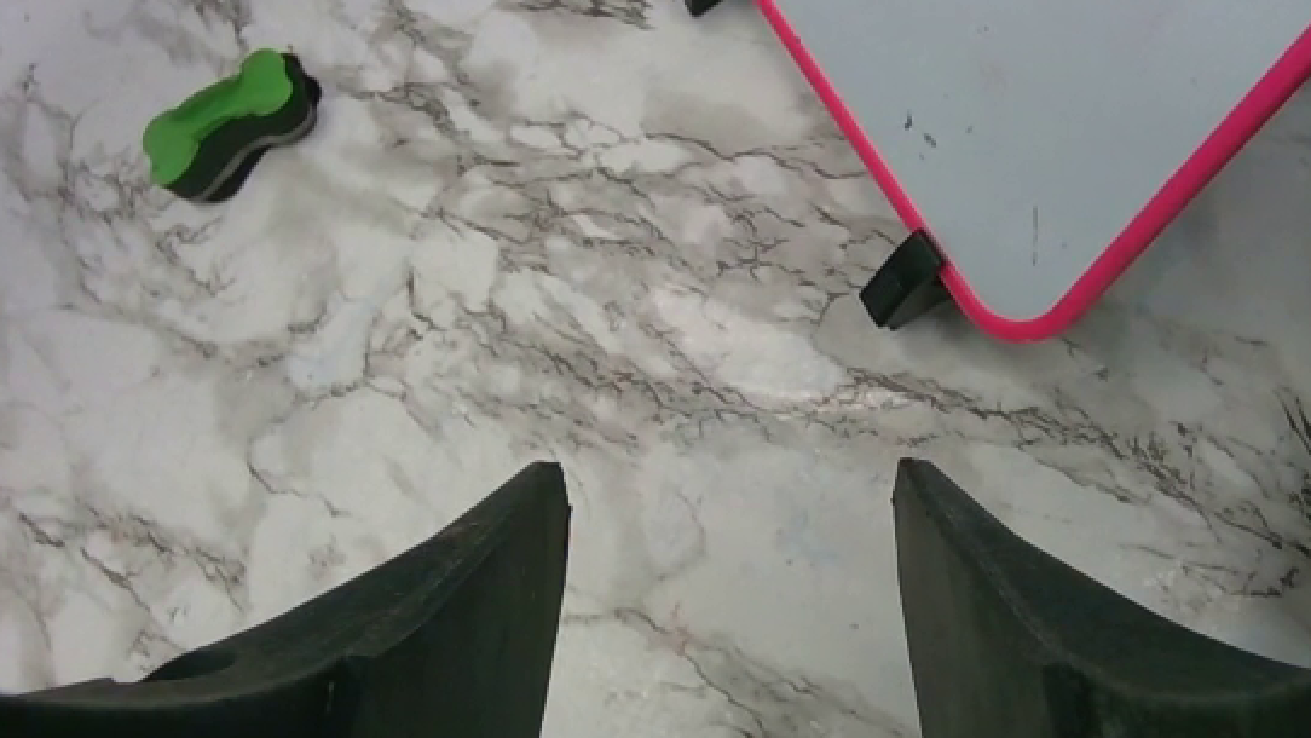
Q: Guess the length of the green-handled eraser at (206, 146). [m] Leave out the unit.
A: 0.077
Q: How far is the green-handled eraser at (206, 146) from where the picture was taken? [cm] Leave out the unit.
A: 39.2
